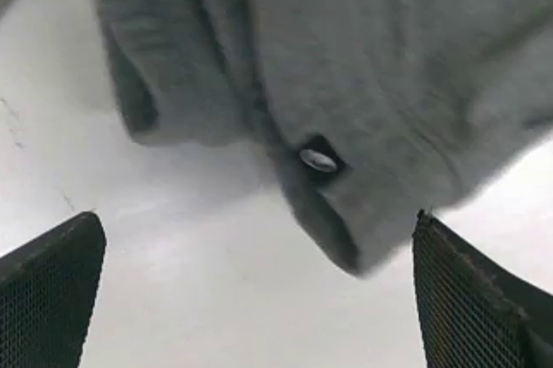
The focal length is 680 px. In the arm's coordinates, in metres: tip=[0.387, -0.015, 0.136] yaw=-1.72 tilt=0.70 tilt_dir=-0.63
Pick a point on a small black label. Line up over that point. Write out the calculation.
Small black label: at (324, 167)
Spot straight below the gripper: (172, 135)
Error right in the picture ≈ 0.048 m
Error up in the picture ≈ -0.013 m
Picture right, in the arm's axes = (cos(yaw), sin(yaw)) = (cos(-1.72), sin(-1.72)) = (-0.149, -0.989)
Picture up, in the arm's axes = (-sin(yaw), cos(yaw)) = (0.989, -0.149)
Move = error right × picture right + error up × picture up = 0.048 × (-0.149, -0.989) + (-0.013) × (0.989, -0.149) = (-0.020, -0.046) m
Target = tip + move = (0.387, -0.015) + (-0.020, -0.046) = (0.367, -0.061) m
Length of the move = √((-0.020)² + (-0.046)²) = 0.050 m
Already lined up (within 0.02 m)? 0.050 ≥ 0.02, so no
